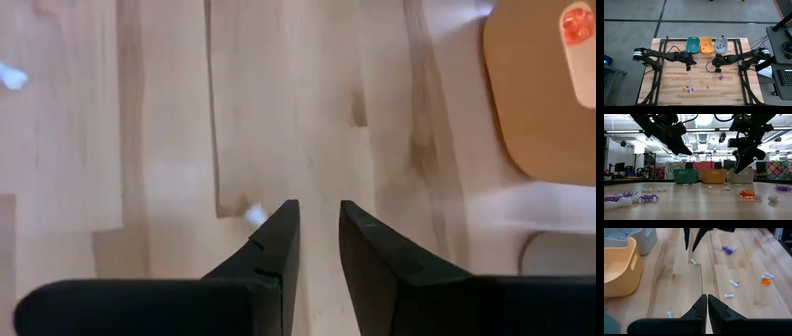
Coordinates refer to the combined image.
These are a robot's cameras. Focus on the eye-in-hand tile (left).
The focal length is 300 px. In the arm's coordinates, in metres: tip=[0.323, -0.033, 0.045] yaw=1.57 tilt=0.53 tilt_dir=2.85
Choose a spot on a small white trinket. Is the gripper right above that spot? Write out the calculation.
Small white trinket: at (253, 217)
Going straight down, the gripper lands at: (298, 215)
Error right in the picture ≈ -0.024 m
Error up in the picture ≈ 0.000 m
Picture right, in the arm's axes = (cos(yaw), sin(yaw)) = (cos(1.57), sin(1.57)) = (0.001, 1.000)
Picture up, in the arm's axes = (-sin(yaw), cos(yaw)) = (-1.000, 0.001)
Move = error right × picture right + error up × picture up = -0.024 × (0.001, 1.000) + 0.000 × (-1.000, 0.001) = (0.000, -0.024) m
New position = tip + move = (0.323, -0.033) + (0.000, -0.024) = (0.323, -0.057) m
Distance to move = √(0.000² + (-0.024)²) = 0.024 m
Lined up (within 0.02 m)? 0.024 ≥ 0.02, so no
